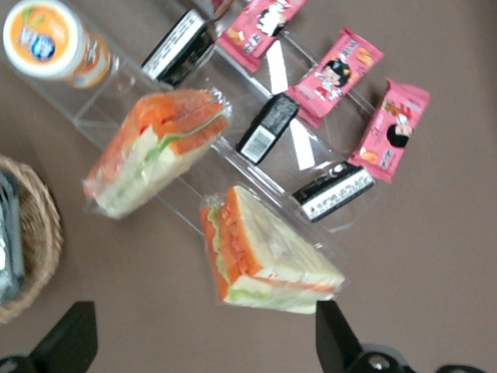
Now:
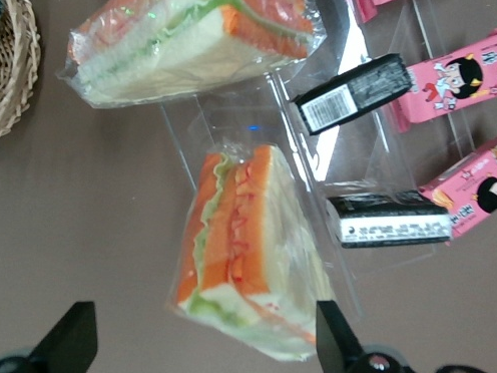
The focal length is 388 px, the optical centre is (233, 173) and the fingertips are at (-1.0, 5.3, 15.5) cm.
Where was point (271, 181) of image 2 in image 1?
[242, 209]
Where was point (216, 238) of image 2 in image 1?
[226, 255]
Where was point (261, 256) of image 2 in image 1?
[252, 252]
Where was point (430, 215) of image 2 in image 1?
[354, 174]
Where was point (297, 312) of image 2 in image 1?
[291, 273]
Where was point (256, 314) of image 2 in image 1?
[267, 284]
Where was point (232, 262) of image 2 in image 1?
[240, 263]
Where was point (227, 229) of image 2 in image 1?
[230, 248]
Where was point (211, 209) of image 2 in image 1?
[217, 241]
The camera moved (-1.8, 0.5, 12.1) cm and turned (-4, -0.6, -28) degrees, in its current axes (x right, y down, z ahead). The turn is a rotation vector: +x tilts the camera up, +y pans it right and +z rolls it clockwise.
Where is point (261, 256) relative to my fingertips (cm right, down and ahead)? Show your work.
Same point in image 1: (252, 252)
Lens distortion: small
Corrected for the turn = (252, 252) rotated by (4, 0.6, 28) degrees = (223, 226)
Shift in x = 223 - 261 = -38 px
Pixels from centre = 223 - 233 = -10 px
Depth = (focal length * move right - pixels from centre * move ahead) / shift = (388 * (-1.8) - (-10) * 12.1) / (-38) = (-698.4 - (-121)) / (-38) = -577.4 / (-38) = 15.2 cm
Right of the camera = (x - centre x) * depth / focal length = (261 - 233) * 15.2 / 388 = 1.1 cm
Down from the camera = (y - centre y) * depth / focal length = (256 - 173) * 15.2 / 388 = 3.3 cm
From the fingertips = (right, down, depth) - fingertips = (1.1, 3.3, 15.2) - (-1.0, 5.3, 15.5) = (2.1, -2.0, -0.3) cm
If I closed now, would that point be between the fingertips? no
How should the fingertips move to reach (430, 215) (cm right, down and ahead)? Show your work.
Same point in image 1: (354, 174)
Lens distortion: small
Corrected for the turn = (354, 174) rotated by (4, 0.6, 28) degrees = (350, 206)
Shift in x = 350 - 430 = -80 px
Pixels from centre = 350 - 233 = 117 px
Depth = (focal length * move right - pixels from centre * move ahead) / shift = (388 * (-1.8) - 117 * 12.1) / (-80) = (-698.4 - 1415.7) / (-80) = -2114.1 / (-80) = 26.4 cm
Right of the camera = (x - centre x) * depth / focal length = (430 - 233) * 26.4 / 388 = 13.4 cm
Down from the camera = (y - centre y) * depth / focal length = (215 - 173) * 26.4 / 388 = 2.9 cm
From the fingertips = (right, down, depth) - fingertips = (13.4, 2.9, 26.4) - (-1.0, 5.3, 15.5) = (14.4, -2.4, 10.9) cm
If I closed now, would that point be between the fingertips? no
